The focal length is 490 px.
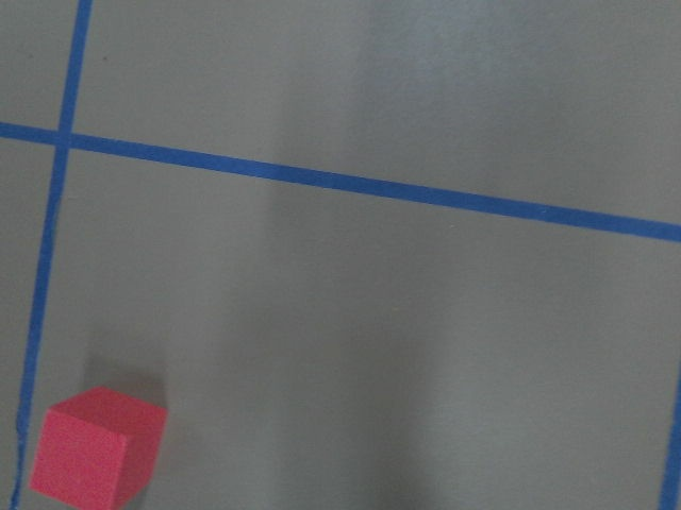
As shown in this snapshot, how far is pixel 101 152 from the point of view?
1.069 feet

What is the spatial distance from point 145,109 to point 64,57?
2.69 inches

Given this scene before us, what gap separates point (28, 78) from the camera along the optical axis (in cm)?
33.1

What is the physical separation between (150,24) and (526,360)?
0.321 metres

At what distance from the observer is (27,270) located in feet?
1.091

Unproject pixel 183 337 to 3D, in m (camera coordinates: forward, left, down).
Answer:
(0.320, 0.103, 0.055)

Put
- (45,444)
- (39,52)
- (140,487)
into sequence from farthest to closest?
1. (39,52)
2. (140,487)
3. (45,444)

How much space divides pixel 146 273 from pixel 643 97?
32.4 cm

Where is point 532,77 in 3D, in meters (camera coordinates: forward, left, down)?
(0.294, -0.115, -0.106)

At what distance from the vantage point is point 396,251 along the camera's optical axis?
0.304 meters

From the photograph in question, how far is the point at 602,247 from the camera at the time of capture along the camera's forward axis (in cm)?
28.9

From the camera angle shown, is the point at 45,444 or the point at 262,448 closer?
the point at 45,444

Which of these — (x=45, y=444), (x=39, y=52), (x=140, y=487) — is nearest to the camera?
(x=45, y=444)

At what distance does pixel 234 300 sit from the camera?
1.037 ft

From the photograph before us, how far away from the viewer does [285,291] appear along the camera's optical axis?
0.312 m

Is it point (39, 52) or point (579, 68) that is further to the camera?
point (39, 52)

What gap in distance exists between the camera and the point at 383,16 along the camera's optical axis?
0.304 m

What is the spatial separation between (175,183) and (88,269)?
0.083 m

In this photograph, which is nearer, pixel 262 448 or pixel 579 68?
pixel 579 68

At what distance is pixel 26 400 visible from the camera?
0.334m

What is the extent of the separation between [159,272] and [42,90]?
148 millimetres

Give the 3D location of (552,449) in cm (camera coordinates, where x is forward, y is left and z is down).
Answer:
(29.4, -12.7, 11.8)

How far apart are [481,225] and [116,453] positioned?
247 mm
